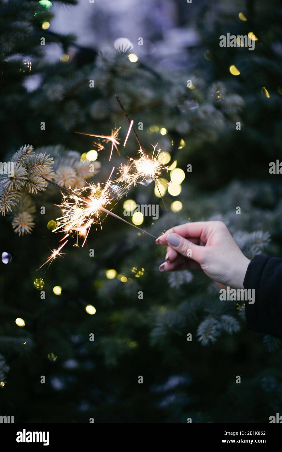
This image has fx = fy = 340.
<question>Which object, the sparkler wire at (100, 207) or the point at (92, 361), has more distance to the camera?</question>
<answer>The point at (92, 361).</answer>
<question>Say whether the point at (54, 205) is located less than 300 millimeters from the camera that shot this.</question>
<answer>No.</answer>
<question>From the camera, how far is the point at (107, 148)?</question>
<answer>610 millimeters.</answer>
